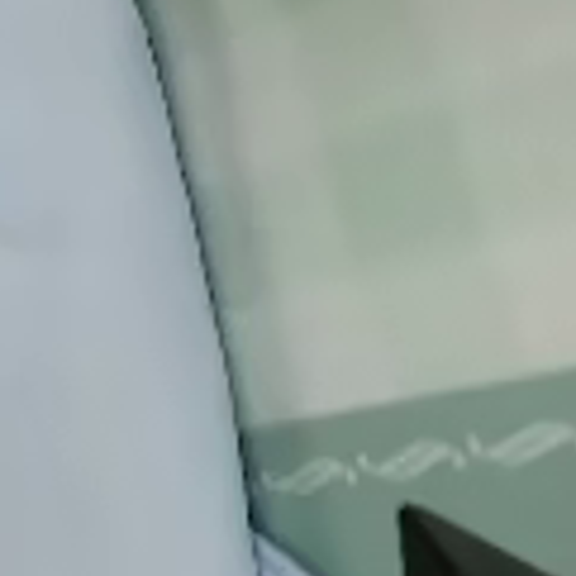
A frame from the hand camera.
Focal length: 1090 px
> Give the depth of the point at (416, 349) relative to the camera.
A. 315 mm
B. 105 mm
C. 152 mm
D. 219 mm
A
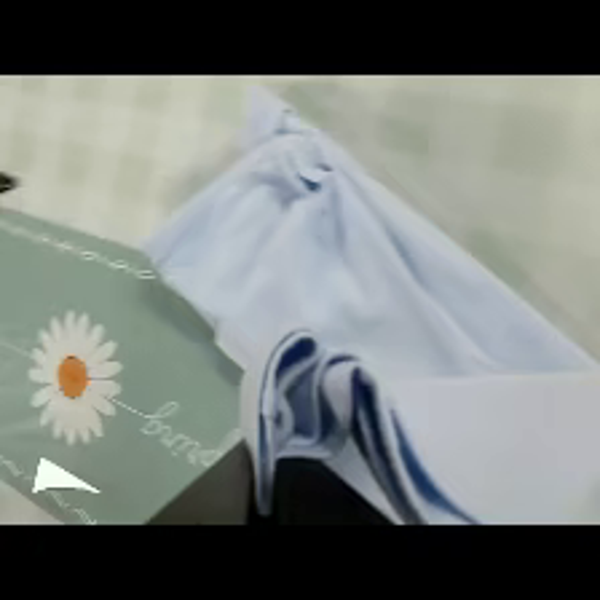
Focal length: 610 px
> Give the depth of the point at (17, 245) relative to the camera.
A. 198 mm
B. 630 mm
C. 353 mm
B
